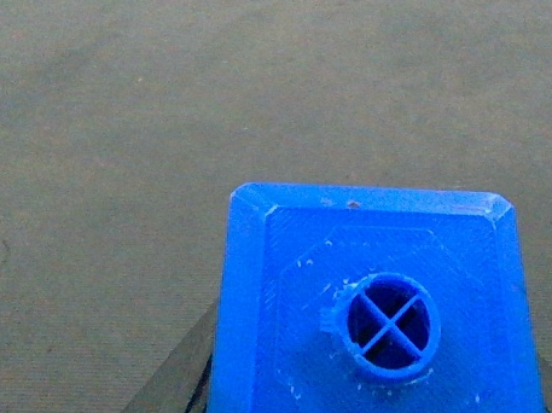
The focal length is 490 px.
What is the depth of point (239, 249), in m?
0.069
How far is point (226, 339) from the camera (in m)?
0.065
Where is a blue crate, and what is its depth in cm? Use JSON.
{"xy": [373, 345], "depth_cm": 6.4}
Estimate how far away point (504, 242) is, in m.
0.070
